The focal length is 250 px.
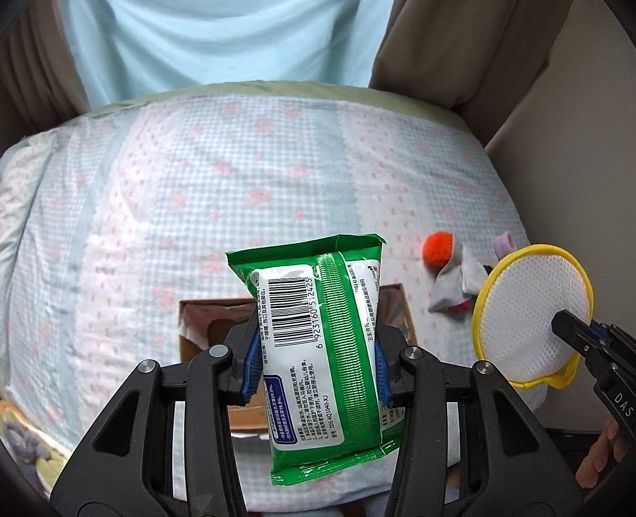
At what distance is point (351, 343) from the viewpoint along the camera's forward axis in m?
0.09

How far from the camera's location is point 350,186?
1.692 ft

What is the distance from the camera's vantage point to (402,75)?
638mm

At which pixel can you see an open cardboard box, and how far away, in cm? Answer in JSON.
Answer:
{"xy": [196, 330], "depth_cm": 31.9}

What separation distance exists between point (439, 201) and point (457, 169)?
0.16m

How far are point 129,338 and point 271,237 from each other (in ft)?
1.11

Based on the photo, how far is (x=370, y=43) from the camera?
25.66 inches

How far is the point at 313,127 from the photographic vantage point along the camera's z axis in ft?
1.84

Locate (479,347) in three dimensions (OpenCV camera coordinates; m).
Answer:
(0.117, 0.067, 0.145)

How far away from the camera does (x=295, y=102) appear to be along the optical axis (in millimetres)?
583

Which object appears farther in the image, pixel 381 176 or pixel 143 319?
pixel 381 176

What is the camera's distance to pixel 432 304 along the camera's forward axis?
444 millimetres

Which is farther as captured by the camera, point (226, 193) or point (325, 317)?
point (226, 193)

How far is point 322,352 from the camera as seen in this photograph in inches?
3.38

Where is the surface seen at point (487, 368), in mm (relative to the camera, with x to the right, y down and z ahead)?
(57, 38, 64)

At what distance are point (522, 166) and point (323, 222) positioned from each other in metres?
0.82

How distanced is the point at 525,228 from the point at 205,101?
114.6cm

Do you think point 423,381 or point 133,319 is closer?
point 423,381
